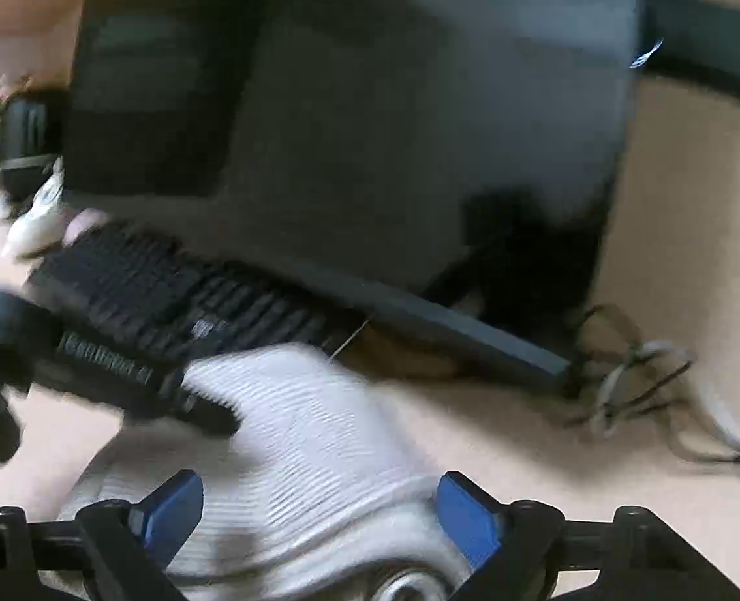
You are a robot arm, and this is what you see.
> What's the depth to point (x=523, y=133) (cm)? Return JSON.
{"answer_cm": 27}
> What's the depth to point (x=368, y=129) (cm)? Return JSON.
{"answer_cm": 33}
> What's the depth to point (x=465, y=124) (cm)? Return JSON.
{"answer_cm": 29}
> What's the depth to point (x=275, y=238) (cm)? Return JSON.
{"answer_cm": 40}
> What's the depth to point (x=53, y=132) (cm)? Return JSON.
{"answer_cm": 83}
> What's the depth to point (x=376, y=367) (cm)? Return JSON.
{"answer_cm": 45}
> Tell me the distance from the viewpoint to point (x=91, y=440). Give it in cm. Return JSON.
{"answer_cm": 32}
